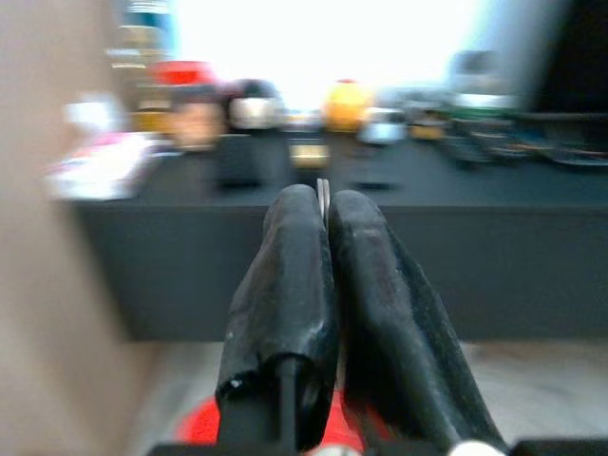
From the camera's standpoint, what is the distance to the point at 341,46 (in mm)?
852

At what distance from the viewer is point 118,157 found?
620mm

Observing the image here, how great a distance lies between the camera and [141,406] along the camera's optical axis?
0.86 metres

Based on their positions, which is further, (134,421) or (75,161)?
(134,421)

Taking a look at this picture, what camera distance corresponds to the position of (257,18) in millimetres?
825

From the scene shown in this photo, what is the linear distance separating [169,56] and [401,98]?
0.55m

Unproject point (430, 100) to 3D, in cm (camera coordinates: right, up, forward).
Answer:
(29.7, 28.3, 89.1)

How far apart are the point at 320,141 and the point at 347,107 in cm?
9.4

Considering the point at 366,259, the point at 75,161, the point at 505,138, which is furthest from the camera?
the point at 505,138

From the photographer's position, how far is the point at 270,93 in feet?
2.78

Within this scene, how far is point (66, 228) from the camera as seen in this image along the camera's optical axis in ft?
2.04

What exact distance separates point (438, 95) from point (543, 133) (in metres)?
0.24

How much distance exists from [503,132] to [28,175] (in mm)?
876

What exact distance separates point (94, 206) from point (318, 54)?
0.57 m

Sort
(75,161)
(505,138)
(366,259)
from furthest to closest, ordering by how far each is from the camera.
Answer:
(505,138), (75,161), (366,259)

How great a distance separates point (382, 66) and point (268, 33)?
0.878ft

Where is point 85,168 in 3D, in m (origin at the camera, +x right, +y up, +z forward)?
(-0.328, 0.078, 0.569)

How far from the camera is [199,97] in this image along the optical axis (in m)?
0.74

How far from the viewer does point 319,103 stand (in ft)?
2.74

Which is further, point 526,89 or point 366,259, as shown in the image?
point 526,89

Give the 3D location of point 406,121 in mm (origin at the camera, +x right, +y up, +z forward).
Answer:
(233, 228, 869)

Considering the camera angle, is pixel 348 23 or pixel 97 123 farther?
pixel 348 23

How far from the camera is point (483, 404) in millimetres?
63
